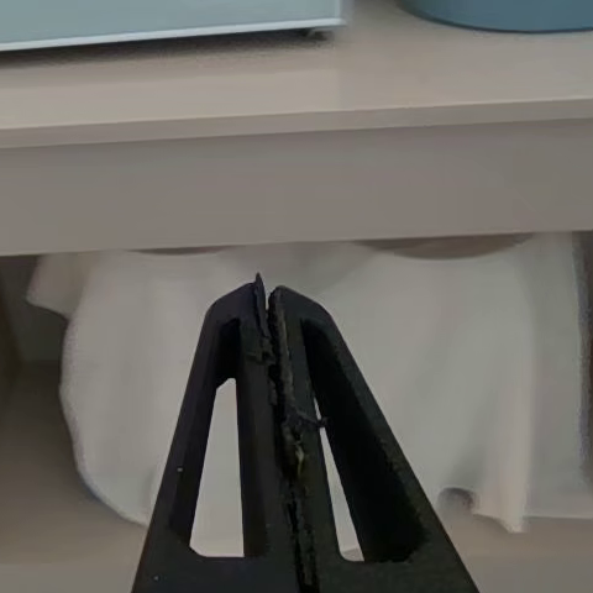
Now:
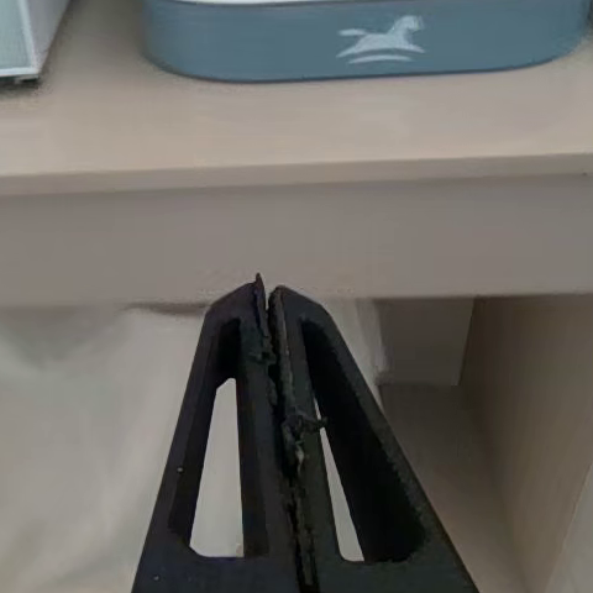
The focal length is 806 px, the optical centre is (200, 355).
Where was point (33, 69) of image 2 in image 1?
[337, 21]
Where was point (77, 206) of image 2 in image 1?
[413, 139]
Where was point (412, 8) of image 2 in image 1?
out of view
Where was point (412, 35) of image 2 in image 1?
out of view
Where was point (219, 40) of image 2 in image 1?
out of view
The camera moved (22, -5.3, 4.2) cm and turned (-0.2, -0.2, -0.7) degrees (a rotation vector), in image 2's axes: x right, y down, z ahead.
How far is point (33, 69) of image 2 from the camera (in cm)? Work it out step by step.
Match in image 1: (337, 21)
Lens distortion: small
With the camera's turn undone = (337, 21) rotated by (0.2, 0.2, 0.7) degrees = (344, 19)
Shift in x = 344 - 33 = 311 px
Pixels from centre = 344 - 200 = 144 px
Depth = (focal length × move right - pixels from centre × move ahead) / shift = (806 × 22 - 144 × 4.2) / 311 = (17732 - 604.8) / 311 = 17127.2 / 311 = 55.1 cm
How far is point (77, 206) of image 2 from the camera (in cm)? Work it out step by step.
Match in image 1: (413, 139)
Lens distortion: small
With the camera's turn undone = (413, 139) rotated by (0.2, 0.2, 0.7) degrees = (419, 138)
Shift in x = 419 - 77 = 342 px
Pixels from centre = 419 - 200 = 219 px
Depth = (focal length × move right - pixels from centre × move ahead) / shift = (806 × 22 - 219 × 4.2) / 342 = (17732 - 919.8) / 342 = 16812.2 / 342 = 49.2 cm
